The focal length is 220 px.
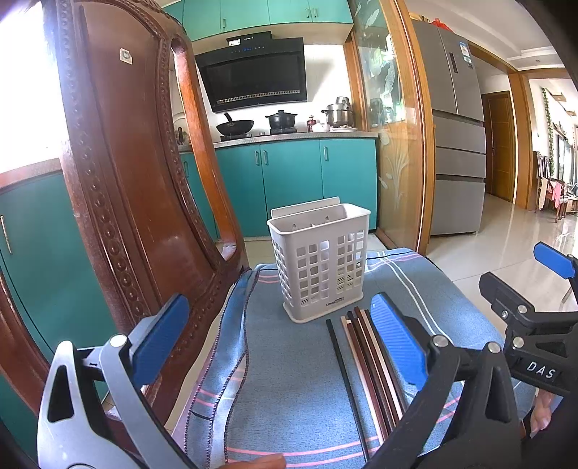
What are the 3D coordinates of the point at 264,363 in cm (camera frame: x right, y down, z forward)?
(-1.9, 16.7, 24.7)

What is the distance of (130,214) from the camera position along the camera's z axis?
16.8cm

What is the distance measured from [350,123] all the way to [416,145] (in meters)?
0.939

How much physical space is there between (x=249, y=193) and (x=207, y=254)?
1346mm

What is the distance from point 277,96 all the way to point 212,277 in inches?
74.18

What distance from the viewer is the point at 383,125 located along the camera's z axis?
50.38 inches

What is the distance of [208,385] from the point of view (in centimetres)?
21.2

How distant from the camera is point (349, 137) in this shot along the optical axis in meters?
1.398

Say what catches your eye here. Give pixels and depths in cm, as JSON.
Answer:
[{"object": "white slotted holder", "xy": [319, 261], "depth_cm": 29.8}, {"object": "black range hood", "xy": [253, 73], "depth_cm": 150.3}, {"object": "holder ran teal cabinets", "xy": [296, 177], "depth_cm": 153.2}, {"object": "blue striped cloth", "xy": [289, 360], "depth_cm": 25.2}, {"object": "grey refrigerator", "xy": [454, 144], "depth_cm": 117.0}, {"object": "wok", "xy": [234, 127], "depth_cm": 155.9}]

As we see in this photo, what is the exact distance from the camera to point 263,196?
1597 mm

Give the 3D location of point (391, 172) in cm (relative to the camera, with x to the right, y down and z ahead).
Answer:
(72.7, -39.0, 128.8)

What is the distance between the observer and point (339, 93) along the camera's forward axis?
171.9cm

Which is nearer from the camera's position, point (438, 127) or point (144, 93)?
point (144, 93)

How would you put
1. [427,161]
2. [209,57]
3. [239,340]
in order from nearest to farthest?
[239,340] → [427,161] → [209,57]

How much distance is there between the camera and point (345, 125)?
166.2 cm

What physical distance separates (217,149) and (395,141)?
1.208 meters

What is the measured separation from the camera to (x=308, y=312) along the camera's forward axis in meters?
0.324

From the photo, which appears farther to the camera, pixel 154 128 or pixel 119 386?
pixel 154 128
